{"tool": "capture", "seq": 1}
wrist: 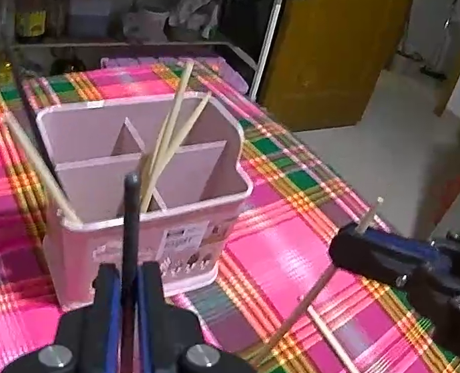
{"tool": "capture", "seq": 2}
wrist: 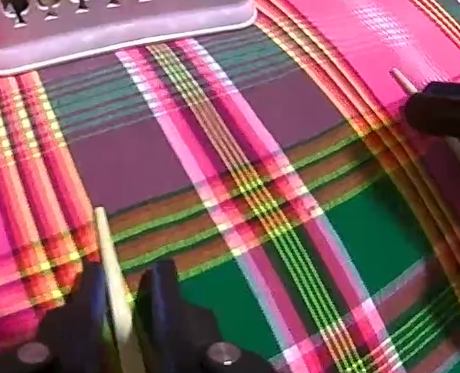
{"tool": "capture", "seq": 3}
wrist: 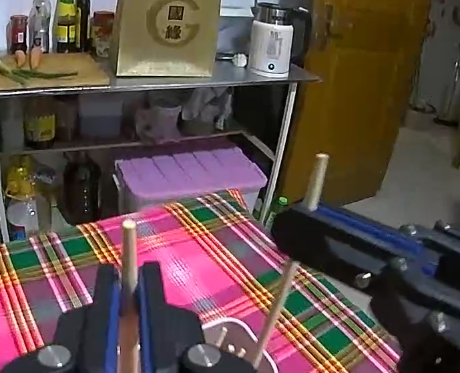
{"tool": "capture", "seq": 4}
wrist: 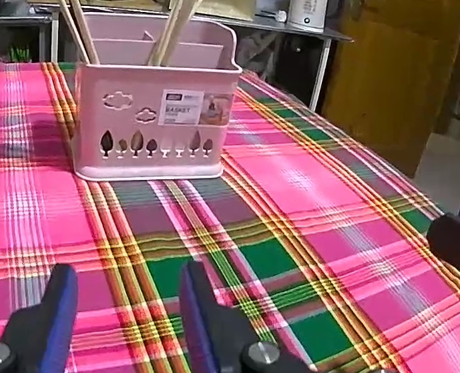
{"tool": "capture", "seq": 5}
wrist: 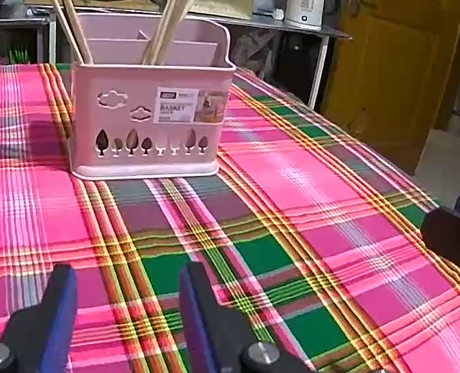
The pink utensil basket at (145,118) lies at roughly thirty-five centimetres from the camera.
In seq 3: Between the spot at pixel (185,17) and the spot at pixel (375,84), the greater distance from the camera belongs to the spot at pixel (375,84).
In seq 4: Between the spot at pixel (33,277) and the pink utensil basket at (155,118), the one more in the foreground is the spot at pixel (33,277).
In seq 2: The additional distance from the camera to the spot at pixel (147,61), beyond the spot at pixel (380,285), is three centimetres.
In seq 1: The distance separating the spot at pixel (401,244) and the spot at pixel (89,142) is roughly twenty-four centimetres.
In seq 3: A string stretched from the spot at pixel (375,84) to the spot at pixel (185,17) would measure one hundred seven centimetres.
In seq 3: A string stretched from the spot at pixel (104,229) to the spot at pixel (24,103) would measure ninety-two centimetres.
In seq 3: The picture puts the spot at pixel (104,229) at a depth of fifty-eight centimetres.
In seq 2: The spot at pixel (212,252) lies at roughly fourteen centimetres from the camera.
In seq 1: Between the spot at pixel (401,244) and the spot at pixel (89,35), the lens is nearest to the spot at pixel (401,244).
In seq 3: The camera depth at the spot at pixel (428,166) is two hundred eighty-two centimetres.
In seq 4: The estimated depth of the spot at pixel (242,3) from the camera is one hundred thirty-one centimetres.
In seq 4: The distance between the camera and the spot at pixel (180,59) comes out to thirty-eight centimetres.
